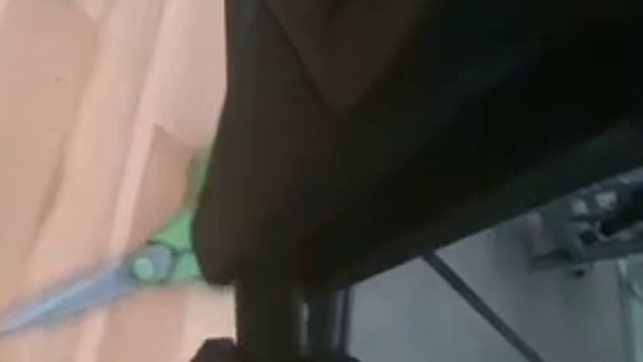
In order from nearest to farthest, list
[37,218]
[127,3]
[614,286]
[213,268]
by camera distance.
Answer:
1. [213,268]
2. [37,218]
3. [127,3]
4. [614,286]

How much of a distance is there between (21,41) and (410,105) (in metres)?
0.27

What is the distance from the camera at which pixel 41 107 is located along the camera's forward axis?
0.30 m

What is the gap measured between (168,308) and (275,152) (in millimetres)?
263

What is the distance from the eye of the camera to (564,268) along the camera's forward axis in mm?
3833

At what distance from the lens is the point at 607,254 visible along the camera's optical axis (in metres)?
3.54

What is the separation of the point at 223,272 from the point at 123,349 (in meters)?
0.23

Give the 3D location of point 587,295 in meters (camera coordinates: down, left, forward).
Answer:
(0.612, -1.370, 4.136)

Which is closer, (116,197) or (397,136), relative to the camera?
(397,136)

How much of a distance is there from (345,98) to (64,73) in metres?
0.27

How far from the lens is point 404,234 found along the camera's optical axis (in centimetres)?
9.7

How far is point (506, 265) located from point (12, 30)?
3.06m

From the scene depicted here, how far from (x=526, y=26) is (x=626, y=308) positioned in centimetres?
486.2

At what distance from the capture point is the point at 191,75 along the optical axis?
0.40 metres

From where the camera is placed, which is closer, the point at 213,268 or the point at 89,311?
the point at 213,268

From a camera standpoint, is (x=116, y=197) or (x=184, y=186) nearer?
(x=116, y=197)

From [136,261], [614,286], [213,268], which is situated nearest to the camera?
[213,268]

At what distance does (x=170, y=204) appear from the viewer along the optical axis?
360 millimetres

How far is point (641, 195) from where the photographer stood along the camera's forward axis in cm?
327.7

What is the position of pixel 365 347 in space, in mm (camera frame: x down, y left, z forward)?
(476, -120, 2126)

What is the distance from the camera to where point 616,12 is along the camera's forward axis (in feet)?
0.23

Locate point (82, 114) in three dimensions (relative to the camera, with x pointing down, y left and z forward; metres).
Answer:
(-0.031, 0.108, 0.324)

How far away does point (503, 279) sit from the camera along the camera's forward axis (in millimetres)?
3149
